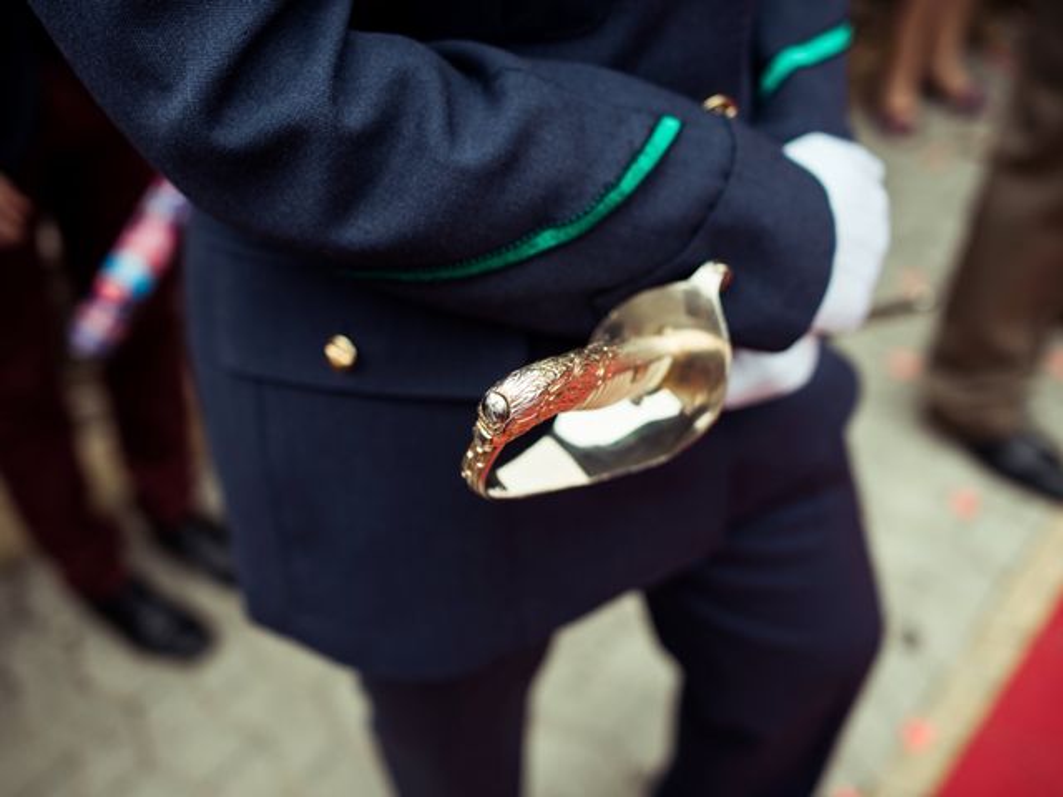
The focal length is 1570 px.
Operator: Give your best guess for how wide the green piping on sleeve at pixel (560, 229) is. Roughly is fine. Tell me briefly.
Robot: Something like 1 centimetre.
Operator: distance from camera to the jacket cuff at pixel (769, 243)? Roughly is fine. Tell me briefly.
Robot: Close to 88 centimetres.
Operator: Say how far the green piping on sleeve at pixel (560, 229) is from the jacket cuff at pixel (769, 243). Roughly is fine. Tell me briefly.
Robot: 12 centimetres
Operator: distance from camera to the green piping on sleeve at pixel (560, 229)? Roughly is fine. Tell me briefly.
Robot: Looks like 85 centimetres.
